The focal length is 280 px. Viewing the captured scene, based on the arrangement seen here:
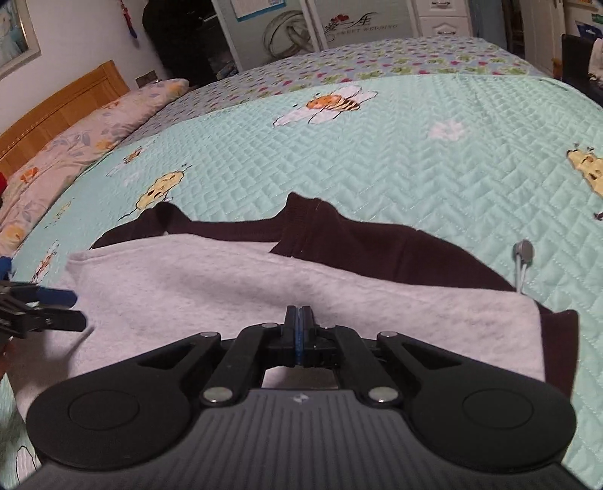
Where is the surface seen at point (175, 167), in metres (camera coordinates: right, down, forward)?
(-0.226, -0.139, 0.452)

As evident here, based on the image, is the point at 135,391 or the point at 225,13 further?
the point at 225,13

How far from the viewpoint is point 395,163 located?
0.258 m

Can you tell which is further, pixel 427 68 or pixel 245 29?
pixel 245 29

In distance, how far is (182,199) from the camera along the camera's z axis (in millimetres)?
346

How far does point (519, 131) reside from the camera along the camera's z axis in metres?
0.238

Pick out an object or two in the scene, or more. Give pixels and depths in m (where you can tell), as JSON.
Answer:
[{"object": "flowered pillow", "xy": [94, 128], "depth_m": 0.980}, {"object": "wooden headboard", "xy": [64, 98]}]

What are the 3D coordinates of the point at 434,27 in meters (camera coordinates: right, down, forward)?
(0.929, -1.526, 1.358)

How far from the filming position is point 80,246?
37.9cm

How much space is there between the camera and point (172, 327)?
16.1 centimetres

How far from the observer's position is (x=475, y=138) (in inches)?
9.85

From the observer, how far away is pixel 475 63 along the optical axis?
1.592 ft

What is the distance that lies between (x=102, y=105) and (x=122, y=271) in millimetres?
1870

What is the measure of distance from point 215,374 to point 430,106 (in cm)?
41.3

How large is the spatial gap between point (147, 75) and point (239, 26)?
0.877 meters

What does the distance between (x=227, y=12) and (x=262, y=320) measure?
8.175 ft

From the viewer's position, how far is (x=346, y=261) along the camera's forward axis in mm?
170

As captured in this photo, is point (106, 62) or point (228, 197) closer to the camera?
point (228, 197)
